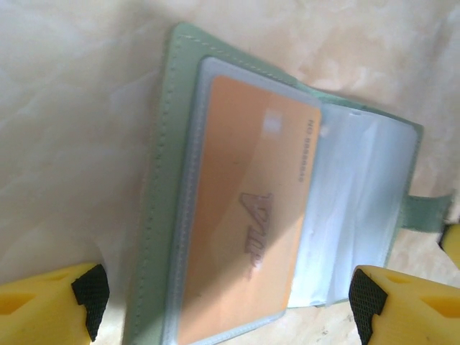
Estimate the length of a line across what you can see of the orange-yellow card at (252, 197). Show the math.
True size ≈ 8.6 cm
Opposite edges: (234, 327), (267, 91)
Size in the image = √((267 − 234)² + (327 − 91)²) = 238 px
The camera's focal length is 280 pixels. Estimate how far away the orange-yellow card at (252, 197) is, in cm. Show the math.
Depth = focal length × true size / size in the image = 280 × 8.6 / 238 = 10.1 cm
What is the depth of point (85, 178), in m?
0.086
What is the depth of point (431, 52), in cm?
16.3
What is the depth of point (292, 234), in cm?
11.4
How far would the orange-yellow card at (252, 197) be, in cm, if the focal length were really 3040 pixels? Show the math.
Depth = focal length × true size / size in the image = 3040 × 8.6 / 238 = 109.8 cm
